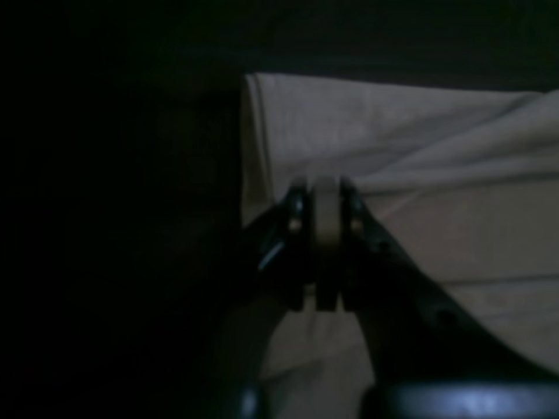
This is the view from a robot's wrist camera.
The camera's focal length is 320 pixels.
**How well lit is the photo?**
It is very dim, with much of the frame nearly black.

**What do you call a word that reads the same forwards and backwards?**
A palindrome

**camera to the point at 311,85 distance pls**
approximately 17.1 cm

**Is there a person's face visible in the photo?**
No, no face is visible.

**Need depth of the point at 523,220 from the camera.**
approximately 18.5 cm

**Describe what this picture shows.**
A dark gripper reaches over a folded or creased piece of greyish cloth lying on a very dark surface.

